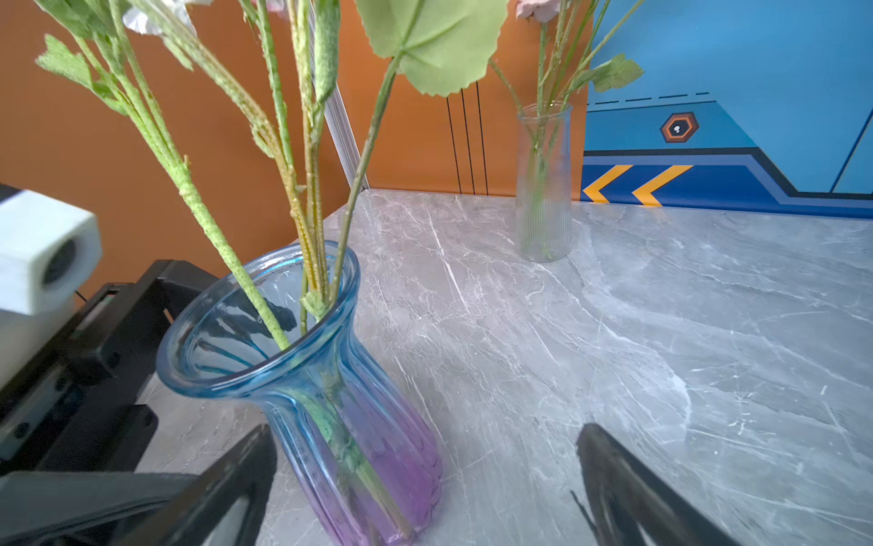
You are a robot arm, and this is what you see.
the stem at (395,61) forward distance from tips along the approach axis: 4.1 in
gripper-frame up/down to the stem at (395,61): up 4.0 in
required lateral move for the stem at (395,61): left
